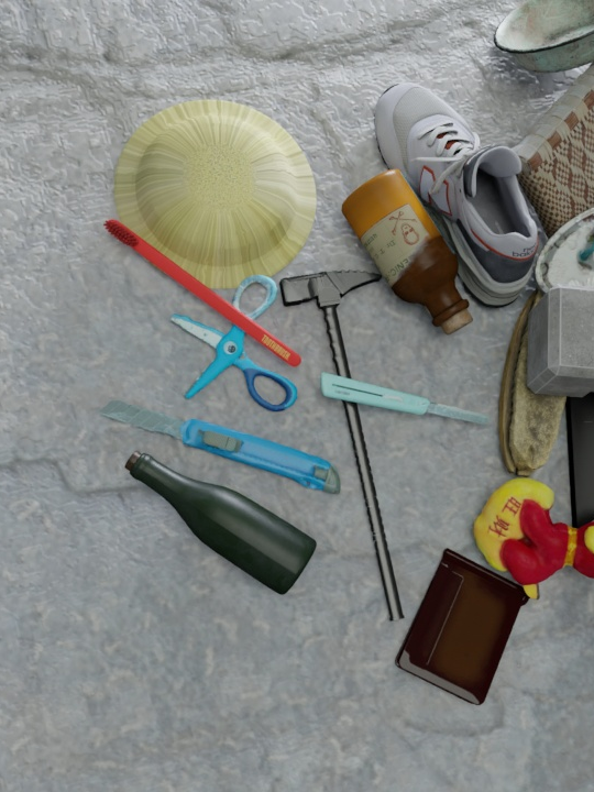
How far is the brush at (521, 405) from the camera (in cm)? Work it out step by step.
Edges: (540, 293), (523, 477)
Physical size parallel to the image plane ~ 17.5 cm
Size in the image = sqrt((540 - 523)**2 + (477 - 293)**2) = 185 px
Focal length ~ 1010 px
Distance from the camera = focal length * physical size / size in the image = 1010 * 17.5 / 185 = 95.5 cm
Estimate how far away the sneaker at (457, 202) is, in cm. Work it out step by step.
Edges: (395, 85), (527, 286)
Physical size parallel to the image plane ~ 22.3 cm
Size in the image = sqrt((527 - 395)**2 + (286 - 85)**2) = 240 px
Distance from the camera = focal length * physical size / size in the image = 1010 * 22.3 / 240 = 93.8 cm
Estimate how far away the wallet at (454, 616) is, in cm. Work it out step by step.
Edges: (489, 569), (437, 686)
Physical size parallel to the image plane ~ 11.6 cm
Size in the image = sqrt((489 - 437)**2 + (686 - 569)**2) = 128 px
Distance from the camera = focal length * physical size / size in the image = 1010 * 11.6 / 128 = 91.5 cm
